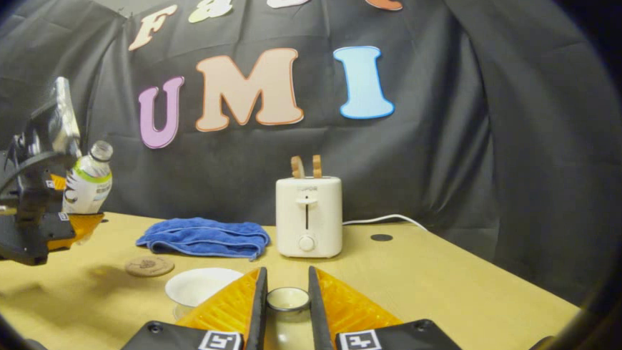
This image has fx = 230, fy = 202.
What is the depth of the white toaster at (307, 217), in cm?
45.3
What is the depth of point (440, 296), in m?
0.221
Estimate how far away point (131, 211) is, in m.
0.903
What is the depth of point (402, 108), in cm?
66.3
